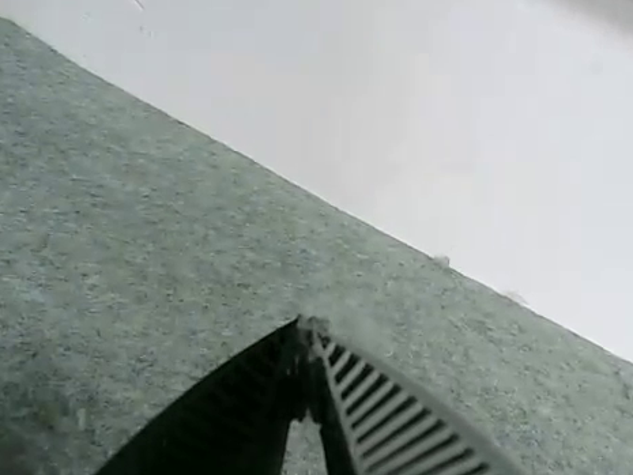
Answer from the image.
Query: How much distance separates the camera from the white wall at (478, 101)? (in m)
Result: 0.430 meters or so.
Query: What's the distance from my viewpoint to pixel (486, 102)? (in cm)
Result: I'd say 42.9 centimeters.
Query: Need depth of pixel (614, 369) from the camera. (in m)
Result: It's 0.438 meters away.
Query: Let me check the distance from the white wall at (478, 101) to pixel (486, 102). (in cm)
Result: It comes to 0.6 centimeters.
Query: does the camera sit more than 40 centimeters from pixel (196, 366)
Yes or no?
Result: No
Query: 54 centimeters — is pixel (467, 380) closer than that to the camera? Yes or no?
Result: Yes
